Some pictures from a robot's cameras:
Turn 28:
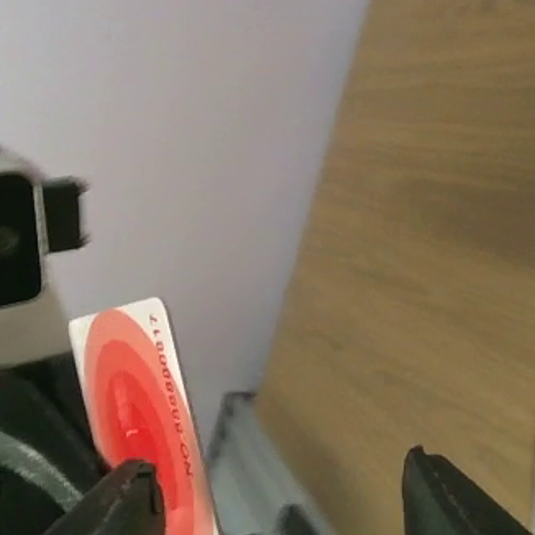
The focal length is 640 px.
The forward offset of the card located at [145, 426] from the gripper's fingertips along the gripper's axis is 2.3 centimeters.
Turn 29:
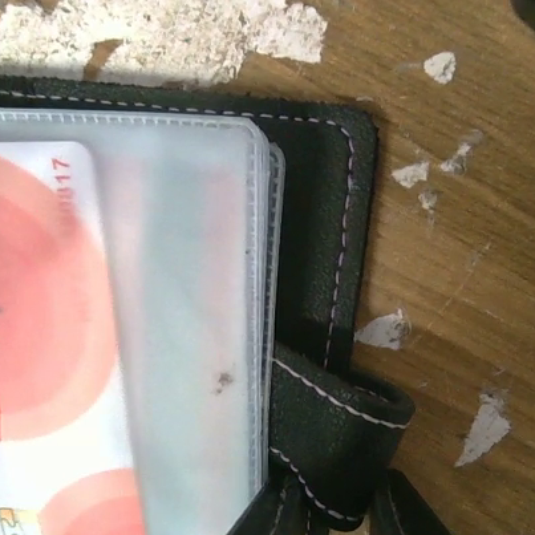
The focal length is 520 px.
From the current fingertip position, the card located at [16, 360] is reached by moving 5.7 centimeters to the left, 2.5 centimeters up and 0.7 centimeters forward.
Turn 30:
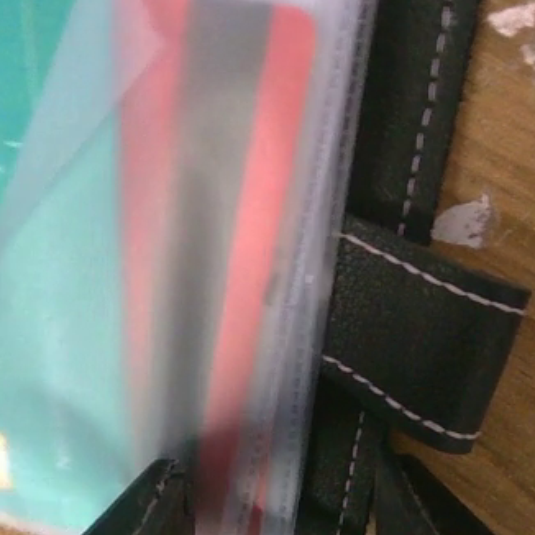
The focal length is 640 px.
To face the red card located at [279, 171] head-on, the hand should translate 0.1 centimeters to the left and 4.9 centimeters up.
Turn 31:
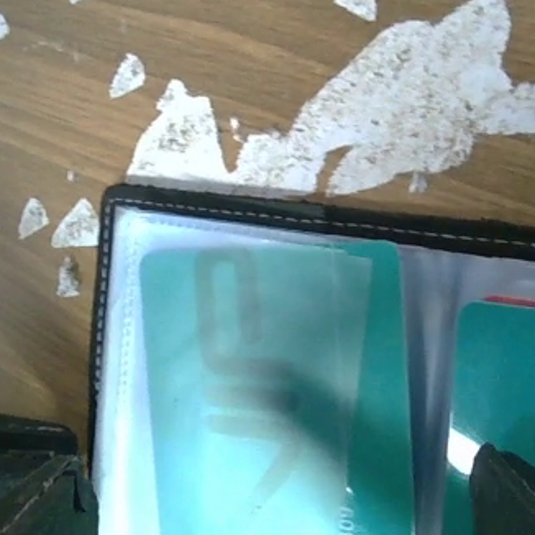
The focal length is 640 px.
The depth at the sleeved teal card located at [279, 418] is 11.8 centimeters.
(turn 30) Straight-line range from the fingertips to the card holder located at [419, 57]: 6.4 centimeters.
